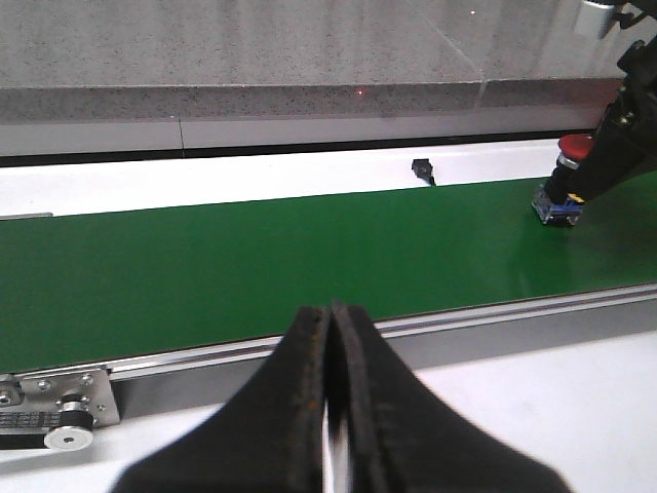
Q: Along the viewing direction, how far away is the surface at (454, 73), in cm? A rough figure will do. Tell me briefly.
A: Maybe 64 cm.
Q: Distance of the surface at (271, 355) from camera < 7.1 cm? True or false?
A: false
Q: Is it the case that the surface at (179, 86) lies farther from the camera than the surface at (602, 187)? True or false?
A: true
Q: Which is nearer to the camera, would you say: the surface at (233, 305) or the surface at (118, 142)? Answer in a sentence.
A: The surface at (233, 305) is in front.
